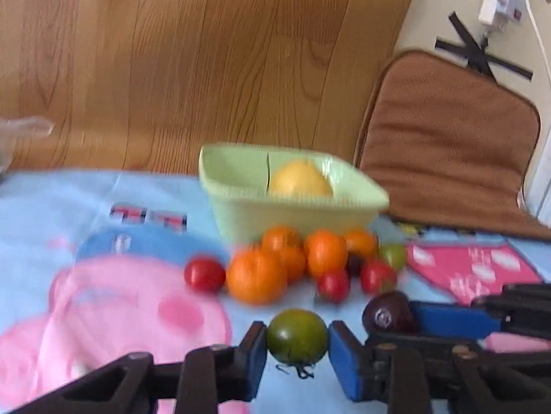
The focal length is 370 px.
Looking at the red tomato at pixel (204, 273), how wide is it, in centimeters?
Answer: About 2.9 centimeters across.
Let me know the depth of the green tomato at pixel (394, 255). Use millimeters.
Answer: Roughly 314 millimeters from the viewpoint.
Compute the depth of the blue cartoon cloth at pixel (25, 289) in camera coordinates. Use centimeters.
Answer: About 20.5 centimeters.
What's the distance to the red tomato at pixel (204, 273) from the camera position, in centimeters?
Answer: The red tomato at pixel (204, 273) sits about 24.1 centimeters away.
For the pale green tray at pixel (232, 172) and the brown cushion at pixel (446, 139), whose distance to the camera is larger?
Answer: The brown cushion.
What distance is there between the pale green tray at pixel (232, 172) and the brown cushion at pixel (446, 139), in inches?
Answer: Roughly 13.8 inches in a straight line.
